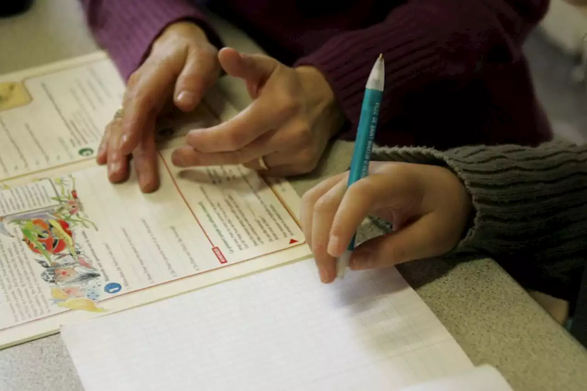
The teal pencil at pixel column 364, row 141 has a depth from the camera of 21.2 inches.
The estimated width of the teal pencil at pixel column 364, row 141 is 0.4 inches.
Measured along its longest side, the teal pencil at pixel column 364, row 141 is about 5.1 inches.
